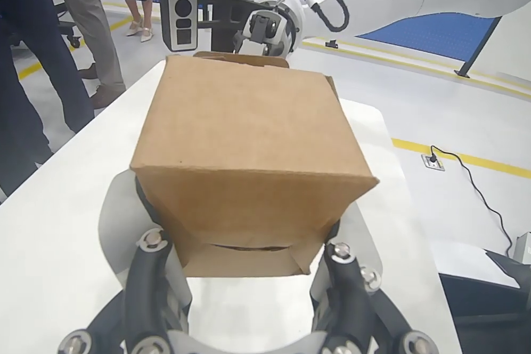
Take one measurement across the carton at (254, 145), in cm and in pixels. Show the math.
True size ≈ 10.4 cm
Edges: (250, 277), (258, 66)
Size in pixels = √((258 - 250)² + (277 - 66)²) = 211 px
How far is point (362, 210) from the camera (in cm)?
41.2
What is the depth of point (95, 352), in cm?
6.6
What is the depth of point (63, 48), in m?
1.027
